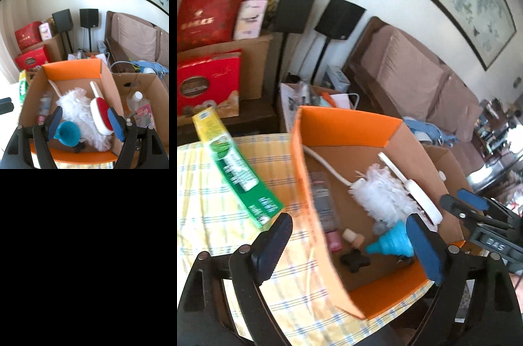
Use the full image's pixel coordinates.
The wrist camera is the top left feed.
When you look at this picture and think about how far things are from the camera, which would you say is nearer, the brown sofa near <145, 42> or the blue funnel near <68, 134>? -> the blue funnel
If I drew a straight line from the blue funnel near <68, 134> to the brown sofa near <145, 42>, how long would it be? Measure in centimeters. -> 98.1 centimeters
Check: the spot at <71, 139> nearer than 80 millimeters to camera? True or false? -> false
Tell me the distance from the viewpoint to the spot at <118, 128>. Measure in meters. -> 0.070 meters
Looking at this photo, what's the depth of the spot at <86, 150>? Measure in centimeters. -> 17.0 centimeters
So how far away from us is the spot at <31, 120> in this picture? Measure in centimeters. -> 19.3 centimeters
